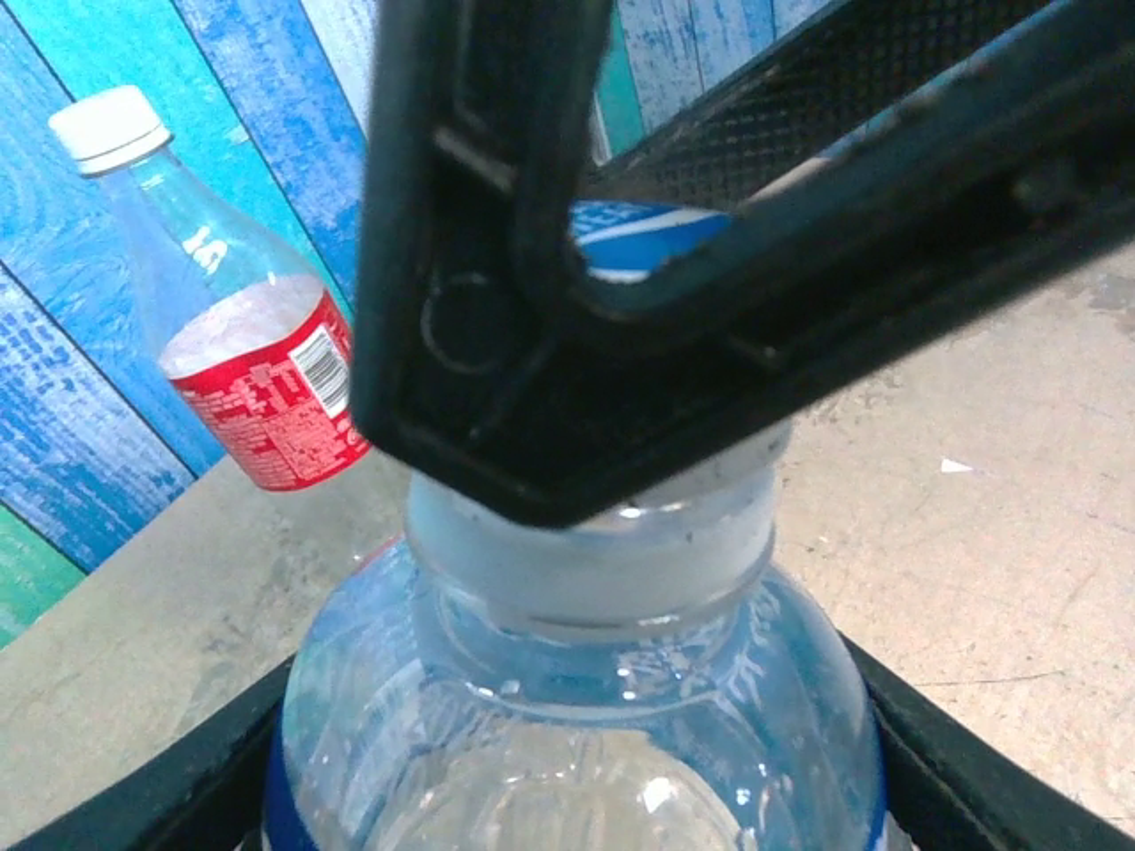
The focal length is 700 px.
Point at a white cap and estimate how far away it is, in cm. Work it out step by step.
Position in the image: (109, 128)
Edge pixels: (68, 150), (152, 108)
Size in the image = sqrt((152 - 68)**2 + (150 - 108)**2) = 94 px
Real size ~ 2.9 cm
Depth = focal length * real size / size in the image = 700 * 2.9 / 94 = 21.6 cm
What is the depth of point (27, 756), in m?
0.36
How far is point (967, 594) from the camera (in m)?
0.29
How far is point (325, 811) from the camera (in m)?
0.06
